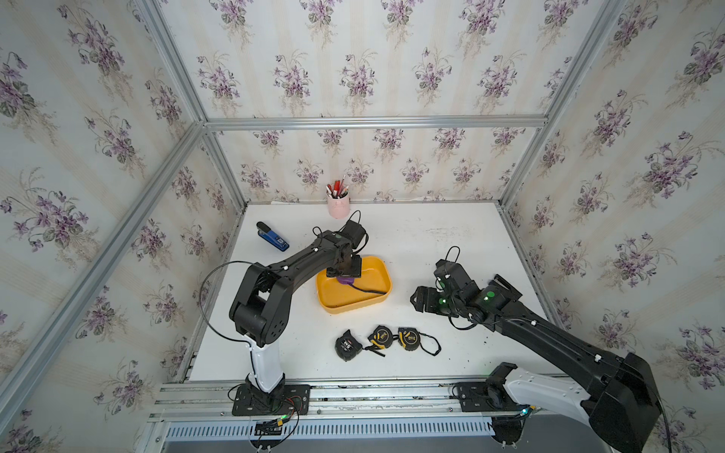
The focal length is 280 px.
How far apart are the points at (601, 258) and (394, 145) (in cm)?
74.9
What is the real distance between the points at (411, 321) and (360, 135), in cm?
68.3
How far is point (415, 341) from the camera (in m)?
0.82
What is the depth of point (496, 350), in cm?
83.2
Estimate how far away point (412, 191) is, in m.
1.24
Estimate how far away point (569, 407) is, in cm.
49.6
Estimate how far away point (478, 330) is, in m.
0.87
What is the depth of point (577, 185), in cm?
86.7
